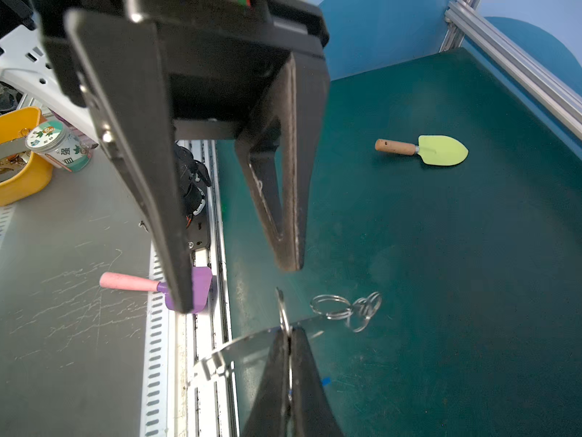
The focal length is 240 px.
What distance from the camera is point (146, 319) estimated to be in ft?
1.41

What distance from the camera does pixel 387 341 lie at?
1.272 feet

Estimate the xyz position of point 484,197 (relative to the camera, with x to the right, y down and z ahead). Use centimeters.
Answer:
(36.6, -3.8, 46.9)

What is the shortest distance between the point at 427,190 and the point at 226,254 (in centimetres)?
40.8

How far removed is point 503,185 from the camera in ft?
1.56

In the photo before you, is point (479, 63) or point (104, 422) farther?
point (479, 63)

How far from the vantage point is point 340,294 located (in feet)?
1.38

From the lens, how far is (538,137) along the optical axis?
1.682 ft

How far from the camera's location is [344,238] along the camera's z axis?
460 millimetres

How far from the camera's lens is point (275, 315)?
1.372 ft

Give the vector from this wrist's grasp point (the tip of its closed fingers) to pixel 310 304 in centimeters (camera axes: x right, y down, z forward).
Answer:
(3.6, 8.8, 32.1)

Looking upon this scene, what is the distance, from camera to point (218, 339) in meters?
0.41

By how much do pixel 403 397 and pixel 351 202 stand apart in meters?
0.29

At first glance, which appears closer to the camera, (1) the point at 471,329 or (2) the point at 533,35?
(1) the point at 471,329

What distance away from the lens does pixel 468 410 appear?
1.142 ft

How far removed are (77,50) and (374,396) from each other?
441 mm

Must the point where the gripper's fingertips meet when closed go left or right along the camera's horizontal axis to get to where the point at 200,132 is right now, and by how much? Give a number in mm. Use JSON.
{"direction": "left", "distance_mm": 46}

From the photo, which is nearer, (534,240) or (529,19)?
(534,240)

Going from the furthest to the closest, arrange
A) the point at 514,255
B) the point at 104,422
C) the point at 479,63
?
the point at 479,63 → the point at 514,255 → the point at 104,422

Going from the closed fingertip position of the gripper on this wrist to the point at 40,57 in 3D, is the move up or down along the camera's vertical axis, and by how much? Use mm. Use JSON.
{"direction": "up", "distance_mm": 205}

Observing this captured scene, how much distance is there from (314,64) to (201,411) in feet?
1.45

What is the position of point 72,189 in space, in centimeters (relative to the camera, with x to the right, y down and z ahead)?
(-51.2, -6.4, 56.2)

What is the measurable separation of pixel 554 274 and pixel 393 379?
305mm

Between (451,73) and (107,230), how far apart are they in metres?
0.89

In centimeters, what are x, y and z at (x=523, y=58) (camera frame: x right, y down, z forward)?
(49.1, -31.6, 50.1)

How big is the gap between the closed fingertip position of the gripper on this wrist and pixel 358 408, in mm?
342

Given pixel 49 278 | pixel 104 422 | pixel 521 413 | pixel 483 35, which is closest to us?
pixel 521 413
